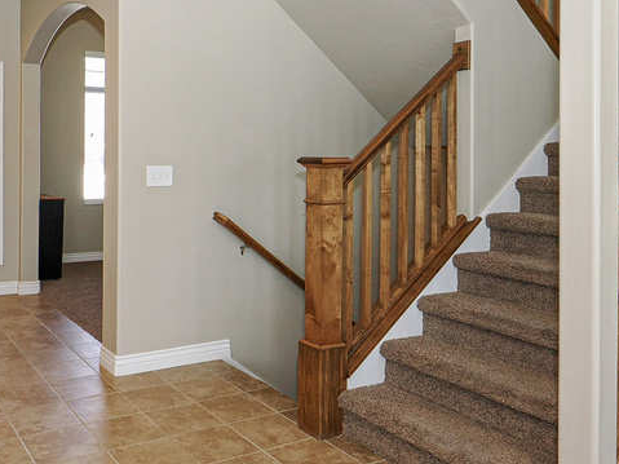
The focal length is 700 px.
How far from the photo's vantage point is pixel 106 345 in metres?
4.02

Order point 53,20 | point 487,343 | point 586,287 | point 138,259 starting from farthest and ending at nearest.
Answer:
point 53,20 > point 138,259 > point 487,343 > point 586,287

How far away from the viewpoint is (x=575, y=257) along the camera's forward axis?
2.23m

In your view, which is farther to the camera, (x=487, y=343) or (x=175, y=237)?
(x=175, y=237)

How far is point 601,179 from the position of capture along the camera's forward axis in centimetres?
217

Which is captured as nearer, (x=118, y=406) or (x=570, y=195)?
(x=570, y=195)

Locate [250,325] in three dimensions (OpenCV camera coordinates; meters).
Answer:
(-0.38, 0.57, 4.45)

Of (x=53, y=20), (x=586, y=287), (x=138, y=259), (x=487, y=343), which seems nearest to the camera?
(x=586, y=287)

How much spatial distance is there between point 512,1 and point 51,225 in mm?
4747

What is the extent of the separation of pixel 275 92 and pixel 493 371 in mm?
2146

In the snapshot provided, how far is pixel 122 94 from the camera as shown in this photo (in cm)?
369

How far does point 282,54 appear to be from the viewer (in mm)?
4358

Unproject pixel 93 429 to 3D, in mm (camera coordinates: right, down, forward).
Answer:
(-987, 894, 3207)

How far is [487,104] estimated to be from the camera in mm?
3793

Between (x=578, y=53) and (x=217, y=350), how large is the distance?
2.81 m

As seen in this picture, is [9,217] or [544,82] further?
[9,217]

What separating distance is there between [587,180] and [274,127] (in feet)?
8.15

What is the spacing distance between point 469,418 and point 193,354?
1743 millimetres

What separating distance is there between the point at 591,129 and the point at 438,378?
4.58ft

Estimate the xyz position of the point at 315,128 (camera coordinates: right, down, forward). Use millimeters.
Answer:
(32, -678, 4591)

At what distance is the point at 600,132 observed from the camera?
84.7 inches

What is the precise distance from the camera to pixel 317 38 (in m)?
4.41

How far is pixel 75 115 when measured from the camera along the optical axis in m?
7.62
